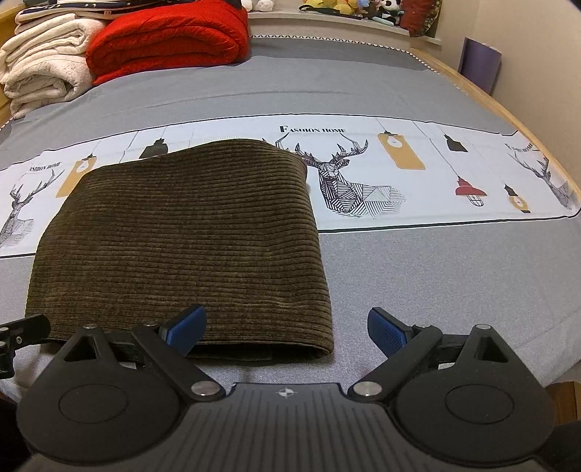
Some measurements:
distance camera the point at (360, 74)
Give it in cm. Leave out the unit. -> 76.3
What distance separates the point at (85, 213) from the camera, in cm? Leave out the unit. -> 25.6
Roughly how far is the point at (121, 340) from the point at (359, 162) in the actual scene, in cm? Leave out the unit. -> 42.6
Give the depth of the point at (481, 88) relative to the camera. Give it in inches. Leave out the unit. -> 38.7
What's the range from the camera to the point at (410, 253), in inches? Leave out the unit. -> 12.5
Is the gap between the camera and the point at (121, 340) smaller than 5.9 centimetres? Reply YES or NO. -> NO.
